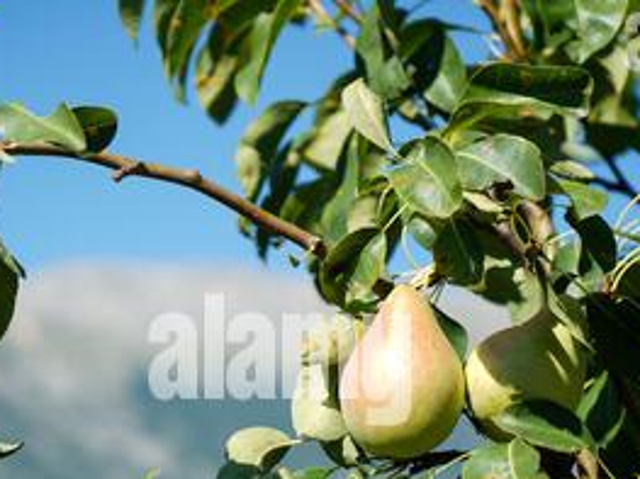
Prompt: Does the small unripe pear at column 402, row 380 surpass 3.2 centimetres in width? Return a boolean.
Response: True

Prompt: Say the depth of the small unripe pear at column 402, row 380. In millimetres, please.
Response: 1081

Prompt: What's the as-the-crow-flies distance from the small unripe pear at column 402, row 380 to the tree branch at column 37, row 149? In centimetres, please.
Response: 21.0

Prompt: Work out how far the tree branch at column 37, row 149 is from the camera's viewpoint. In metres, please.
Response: 1.096

